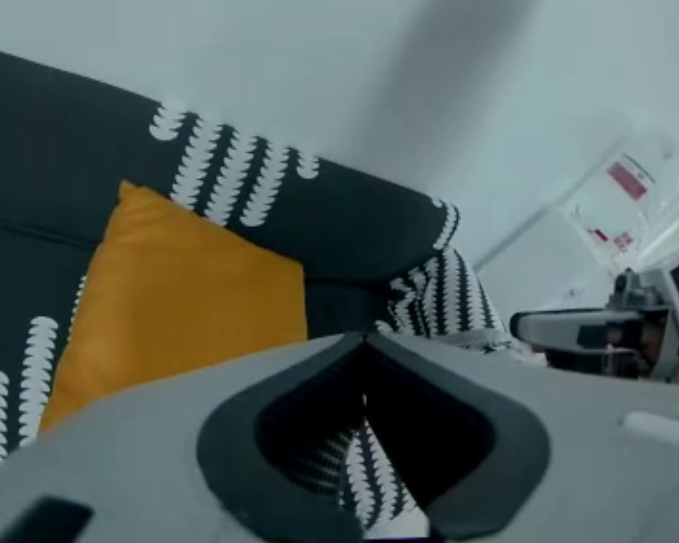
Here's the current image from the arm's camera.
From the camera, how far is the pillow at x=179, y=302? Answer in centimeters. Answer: 39.7cm
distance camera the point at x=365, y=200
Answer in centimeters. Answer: 63.1cm
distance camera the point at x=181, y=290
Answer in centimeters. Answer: 40.5cm
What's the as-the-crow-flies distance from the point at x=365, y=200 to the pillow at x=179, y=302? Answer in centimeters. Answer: 42.2cm
